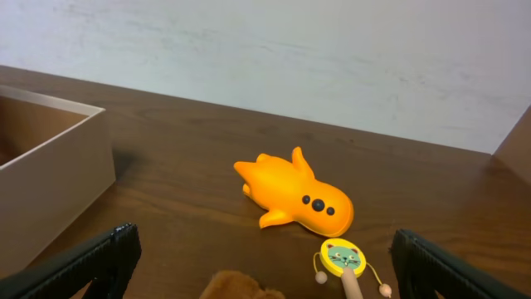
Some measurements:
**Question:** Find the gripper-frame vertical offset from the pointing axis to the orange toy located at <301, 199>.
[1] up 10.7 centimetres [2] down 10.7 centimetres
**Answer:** [2]

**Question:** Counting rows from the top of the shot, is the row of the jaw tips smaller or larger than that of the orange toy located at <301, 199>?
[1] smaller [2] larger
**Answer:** [2]

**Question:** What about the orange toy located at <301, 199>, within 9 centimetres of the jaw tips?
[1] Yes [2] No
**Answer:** [2]

